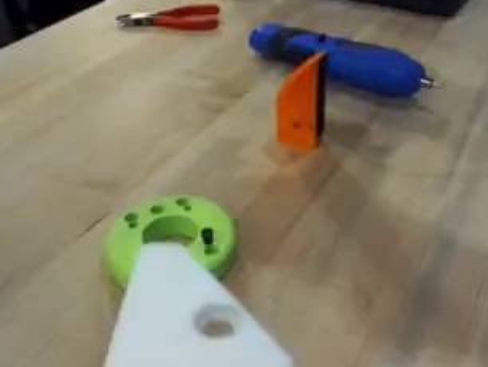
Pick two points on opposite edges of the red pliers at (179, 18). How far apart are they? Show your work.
True span ~ 12.9 cm
Edges: (120, 25), (219, 15)
Span in pixels = sqrt((219 - 120)**2 + (25 - 15)**2) = 100 px
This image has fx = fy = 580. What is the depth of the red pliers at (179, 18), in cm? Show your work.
Distance = focal length * true span / span in pixels = 580 * 12.9 / 100 = 74.8 cm
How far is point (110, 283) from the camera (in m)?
0.390
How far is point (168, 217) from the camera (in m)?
0.415
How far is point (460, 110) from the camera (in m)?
0.576
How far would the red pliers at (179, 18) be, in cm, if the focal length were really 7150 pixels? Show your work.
Distance = focal length * true span / span in pixels = 7150 * 12.9 / 100 = 922.4 cm
